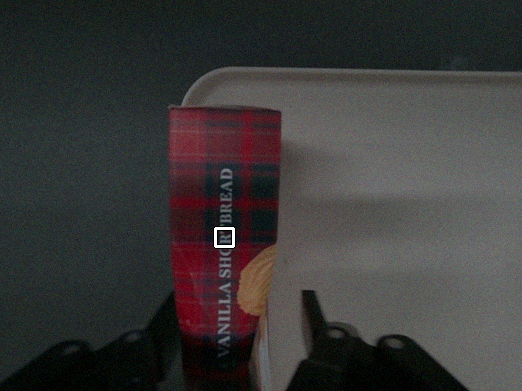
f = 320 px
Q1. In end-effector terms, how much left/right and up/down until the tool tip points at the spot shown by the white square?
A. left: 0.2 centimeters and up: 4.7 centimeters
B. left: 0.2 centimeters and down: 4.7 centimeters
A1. A

